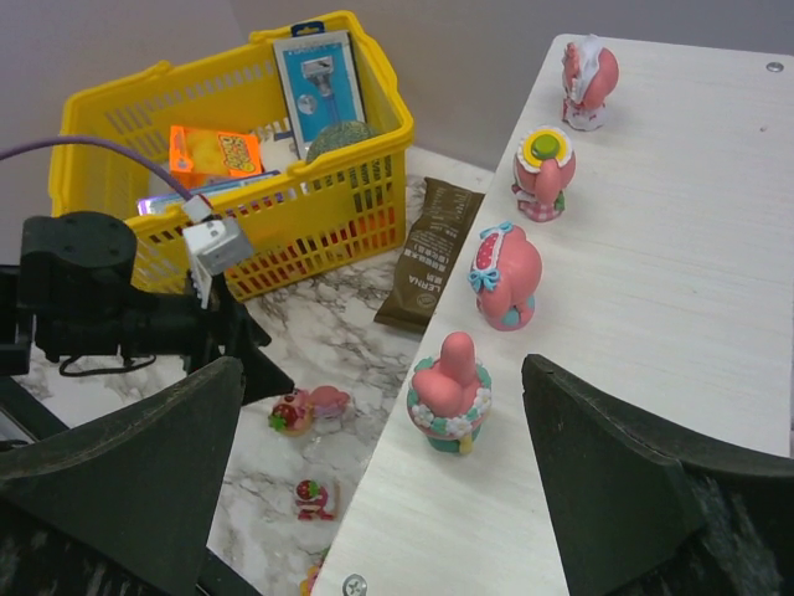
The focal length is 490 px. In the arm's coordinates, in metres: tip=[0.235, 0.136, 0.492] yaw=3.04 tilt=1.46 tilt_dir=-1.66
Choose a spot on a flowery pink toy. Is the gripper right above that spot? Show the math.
Flowery pink toy: at (505, 272)
Going straight down, the gripper lands at: (420, 476)
Gap right in the image: about 0.053 m
Gap up in the image: about 0.090 m
Image right, in the arm's axes = (cos(yaw), sin(yaw)) = (cos(3.04), sin(3.04)) = (-0.995, 0.101)
Image up, in the arm's axes = (-sin(yaw), cos(yaw)) = (-0.101, -0.995)
Move = gap right * image right + gap up * image up = 0.053 * (-0.995, 0.101) + 0.090 * (-0.101, -0.995) = (-0.062, -0.084) m
Target = tip + move = (0.235, 0.136) + (-0.062, -0.084) = (0.173, 0.052) m
Length of the move = sqrt((-0.062)^2 + (-0.084)^2) = 0.104 m
Lined up (within 0.02 m)? 0.104 >= 0.02, so no
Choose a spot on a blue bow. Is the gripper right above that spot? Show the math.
Blue bow: at (480, 279)
Going straight down, the gripper lands at: (420, 476)
Gap right in the image: about 0.039 m
Gap up in the image: about 0.088 m
Image right, in the arm's axes = (cos(yaw), sin(yaw)) = (cos(3.04), sin(3.04)) = (-0.995, 0.101)
Image up, in the arm's axes = (-sin(yaw), cos(yaw)) = (-0.101, -0.995)
Move = gap right * image right + gap up * image up = 0.039 * (-0.995, 0.101) + 0.088 * (-0.101, -0.995) = (-0.048, -0.084) m
Target = tip + move = (0.235, 0.136) + (-0.048, -0.084) = (0.187, 0.052) m
Length of the move = sqrt((-0.048)^2 + (-0.084)^2) = 0.097 m
Lined up (within 0.02 m)? 0.097 >= 0.02, so no
